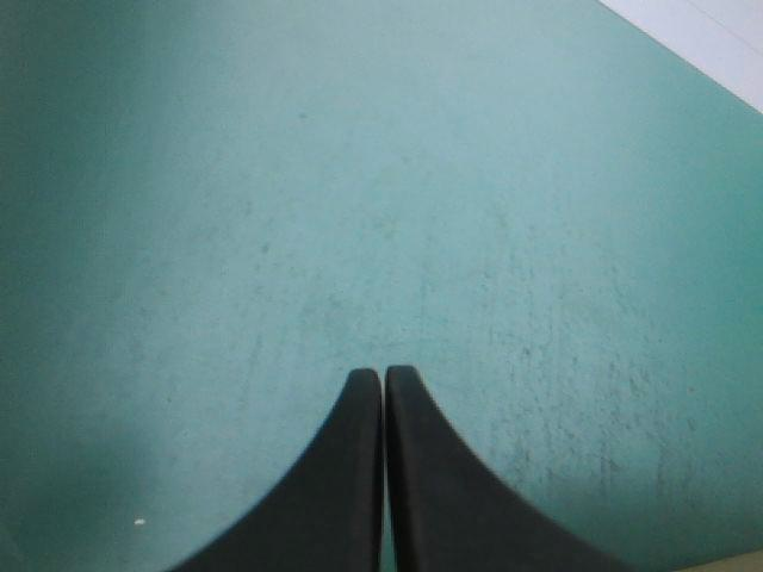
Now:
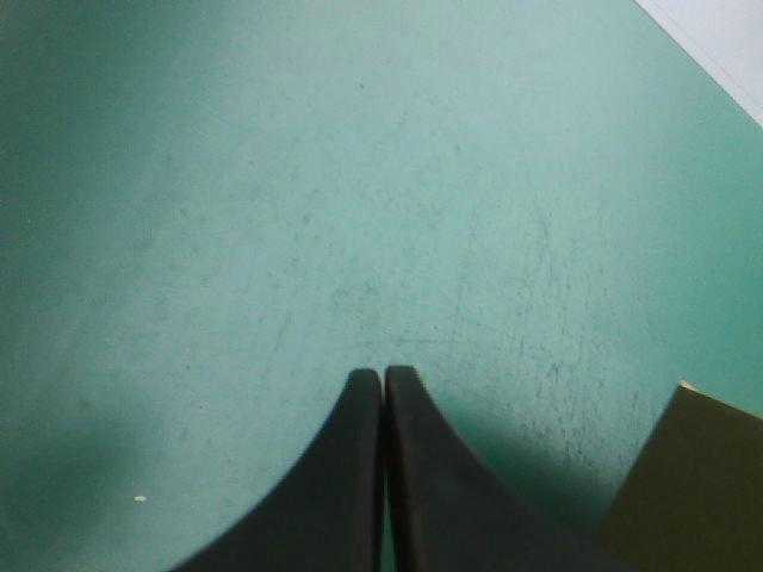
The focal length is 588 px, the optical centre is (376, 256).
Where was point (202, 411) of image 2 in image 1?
[187, 438]
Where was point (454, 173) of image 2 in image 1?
[405, 182]
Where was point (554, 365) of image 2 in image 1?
[525, 348]
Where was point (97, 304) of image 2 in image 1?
[78, 355]
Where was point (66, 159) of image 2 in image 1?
[34, 229]
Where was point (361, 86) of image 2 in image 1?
[304, 116]
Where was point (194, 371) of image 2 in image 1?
[176, 402]
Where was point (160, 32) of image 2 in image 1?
[107, 100]
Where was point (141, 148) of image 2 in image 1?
[101, 208]
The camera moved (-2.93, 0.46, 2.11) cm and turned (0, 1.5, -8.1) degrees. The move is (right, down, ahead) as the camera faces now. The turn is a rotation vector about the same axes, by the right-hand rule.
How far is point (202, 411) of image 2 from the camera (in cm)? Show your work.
In image 1: (187, 438)
Lens distortion: small
Without the rotation = (187, 438) rotated by (0, -1.5, 8.1) degrees = (146, 410)
Shift in x = 146 − 202 = -56 px
Pixels from centre = 146 − 376 = -230 px
Depth = (focal length × move right − pixels from centre × move ahead) ÷ shift = (588 × (-2.93) − (-230) × 2.11) ÷ (-56) = (-1722.84 − (-485.3)) ÷ (-56) = -1237.54 ÷ (-56) = 22.1 cm
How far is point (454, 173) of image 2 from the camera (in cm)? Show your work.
In image 1: (405, 182)
Lens distortion: small
Without the rotation = (405, 182) rotated by (0, -1.5, 8.1) degrees = (400, 186)
Shift in x = 400 − 454 = -54 px
Pixels from centre = 400 − 376 = 24 px
Depth = (focal length × move right − pixels from centre × move ahead) ÷ shift = (588 × (-2.93) − 24 × 2.11) ÷ (-54) = (-1722.84 − 50.64) ÷ (-54) = -1773.48 ÷ (-54) = 32.8 cm
